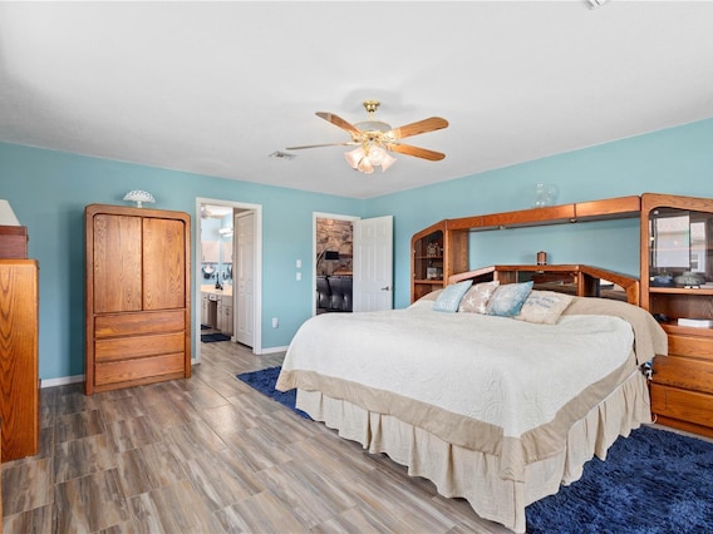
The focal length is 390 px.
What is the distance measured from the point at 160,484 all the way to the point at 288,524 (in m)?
0.84

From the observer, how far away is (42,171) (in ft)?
13.0

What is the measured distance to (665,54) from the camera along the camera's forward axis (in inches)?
84.9

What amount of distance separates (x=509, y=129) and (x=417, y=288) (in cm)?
240

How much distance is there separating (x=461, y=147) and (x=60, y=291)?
14.0 feet

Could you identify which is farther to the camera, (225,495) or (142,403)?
(142,403)

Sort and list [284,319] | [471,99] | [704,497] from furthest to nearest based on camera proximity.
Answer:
[284,319]
[471,99]
[704,497]

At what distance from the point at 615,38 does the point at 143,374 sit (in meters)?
4.65

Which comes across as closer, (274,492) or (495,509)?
(495,509)

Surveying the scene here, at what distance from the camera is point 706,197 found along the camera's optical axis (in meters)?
3.10

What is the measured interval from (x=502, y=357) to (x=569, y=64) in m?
1.74

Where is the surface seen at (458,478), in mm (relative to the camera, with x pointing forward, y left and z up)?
(2015, -526, -1084)

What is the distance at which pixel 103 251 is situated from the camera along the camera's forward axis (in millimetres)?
3868

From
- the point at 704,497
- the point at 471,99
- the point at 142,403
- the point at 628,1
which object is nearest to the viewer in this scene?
the point at 628,1

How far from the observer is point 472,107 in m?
2.88

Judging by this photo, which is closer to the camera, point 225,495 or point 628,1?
point 628,1

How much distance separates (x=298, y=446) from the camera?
270 cm

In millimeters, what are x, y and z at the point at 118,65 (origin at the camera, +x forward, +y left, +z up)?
(2322, 1383, 1173)

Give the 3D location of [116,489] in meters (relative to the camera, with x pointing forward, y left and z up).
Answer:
(2.19, 1.32, -1.22)

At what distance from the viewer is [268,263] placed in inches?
219

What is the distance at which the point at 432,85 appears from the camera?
8.32 feet

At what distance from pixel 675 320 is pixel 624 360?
980mm

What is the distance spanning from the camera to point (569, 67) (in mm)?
2306
